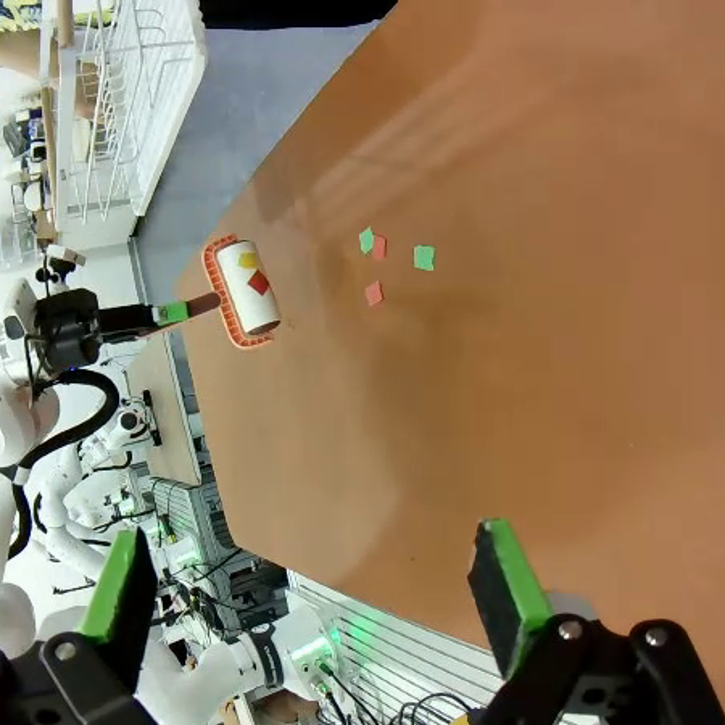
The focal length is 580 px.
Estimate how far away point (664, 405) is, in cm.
31.5
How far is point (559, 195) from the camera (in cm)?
35.0
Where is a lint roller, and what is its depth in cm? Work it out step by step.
Pixel: (239, 292)
Edge pixels: (222, 237), (261, 343)
Apparent size = √((261 - 222)² + (343 - 237)²) = 113 px
Actual size ≈ 13.6 cm
Distance from the camera = focal length · actual size / apparent size = 580 · 13.6 / 113 = 69.8 cm
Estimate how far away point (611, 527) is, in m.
0.37
